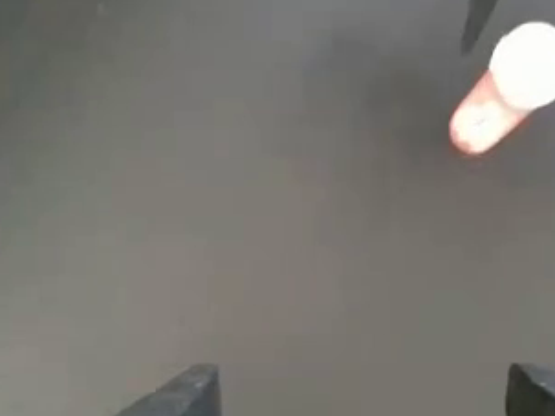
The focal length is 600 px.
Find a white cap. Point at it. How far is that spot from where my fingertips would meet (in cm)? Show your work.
Where the fingertips would meet: pixel (361, 391), depth ≈ 11.0 cm
White cap: pixel (532, 61), depth ≈ 20.0 cm
Ahead = object depth - fingertip depth = 20.0 - 11.0 = 9.0 cm
Right of the fingertips ≈ 6.6 cm
Down from the fingertips ≈ -9.6 cm
Distance = √(ahead² + right² + down²) = √(9.0² + 6.6² + (-9.6)²) = 14.7 cm
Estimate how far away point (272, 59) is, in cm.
26.2
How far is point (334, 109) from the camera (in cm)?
26.2
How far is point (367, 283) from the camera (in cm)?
25.3
